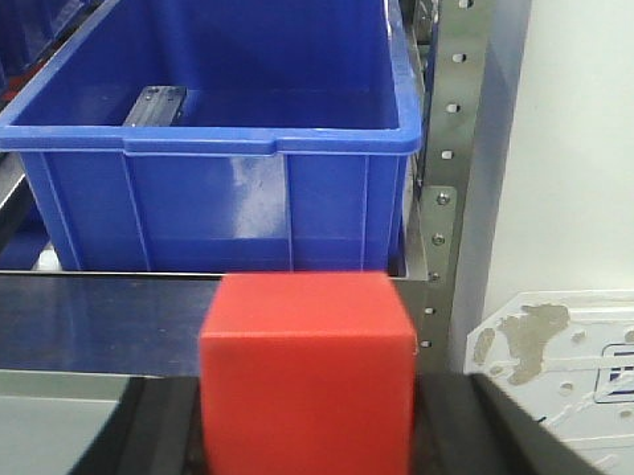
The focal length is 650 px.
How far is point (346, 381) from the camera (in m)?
0.104
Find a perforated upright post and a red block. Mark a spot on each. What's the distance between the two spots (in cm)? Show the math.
Perforated upright post: pixel (452, 146), depth ≈ 67.5 cm
Red block: pixel (309, 397), depth ≈ 10.6 cm
Difference in the image plane ≈ 19.6 cm
Depth difference = 67.5 - 10.6 = 56.9 cm
Straight-line distance = √(difference in the image plane² + depth difference²) = √(19.6² + 56.9²) = 60.2 cm
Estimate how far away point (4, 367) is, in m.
0.488
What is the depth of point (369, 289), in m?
0.121
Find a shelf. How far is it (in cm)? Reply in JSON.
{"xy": [41, 304], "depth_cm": 55.4}
